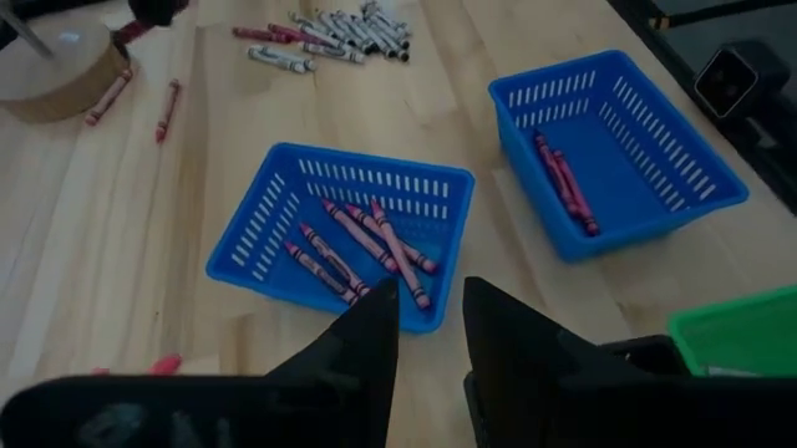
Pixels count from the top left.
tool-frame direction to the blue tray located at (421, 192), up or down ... down
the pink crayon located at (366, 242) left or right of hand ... left
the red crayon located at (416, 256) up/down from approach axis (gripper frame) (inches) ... down 2.6
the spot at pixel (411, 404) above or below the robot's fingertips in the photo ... below
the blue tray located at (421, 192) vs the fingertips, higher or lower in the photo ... higher
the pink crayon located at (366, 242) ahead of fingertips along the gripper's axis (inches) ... 7.4
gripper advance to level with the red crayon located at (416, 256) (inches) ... 6.9
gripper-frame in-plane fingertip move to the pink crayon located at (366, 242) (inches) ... left 1.5; down 2.4
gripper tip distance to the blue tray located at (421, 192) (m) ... 0.191
